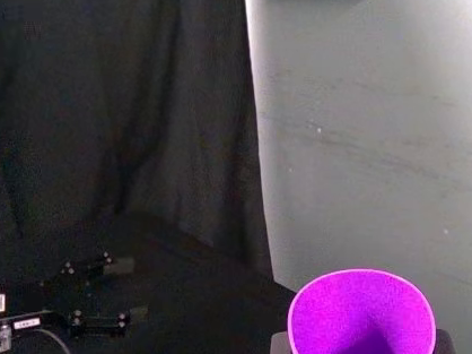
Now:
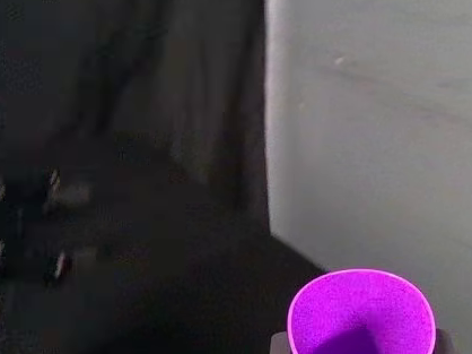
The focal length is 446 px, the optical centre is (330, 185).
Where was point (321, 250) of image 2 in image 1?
hidden
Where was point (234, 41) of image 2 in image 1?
[229, 122]
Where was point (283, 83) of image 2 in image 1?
[274, 151]
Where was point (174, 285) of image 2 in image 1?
[202, 332]
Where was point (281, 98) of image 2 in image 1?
[273, 165]
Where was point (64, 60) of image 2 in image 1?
[88, 154]
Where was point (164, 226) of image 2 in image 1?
[186, 286]
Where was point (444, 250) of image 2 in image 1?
[427, 282]
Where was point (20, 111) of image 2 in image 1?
[53, 200]
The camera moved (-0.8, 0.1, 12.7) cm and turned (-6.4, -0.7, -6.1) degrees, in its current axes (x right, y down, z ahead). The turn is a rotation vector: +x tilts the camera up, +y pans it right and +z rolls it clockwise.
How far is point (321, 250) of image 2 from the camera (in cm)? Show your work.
Same point in image 1: hidden, so can't triangulate
Depth by eye ~ 98.8 cm
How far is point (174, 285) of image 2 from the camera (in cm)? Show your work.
Same point in image 1: (202, 332)
Lens distortion: small
With the camera's turn undone = (202, 332) rotated by (6.4, 0.7, 6.1) degrees = (200, 265)
Parallax in x = 200 - 174 = 26 px
Pixels from centre = 200 - 330 = -130 px
Depth = (focal length * move right - pixels from centre * move ahead) / parallax = (446 * (-0.8) - (-130) * 12.7) / 26 = (-356.8 - (-1651)) / 26 = 1294.2 / 26 = 49.8 cm
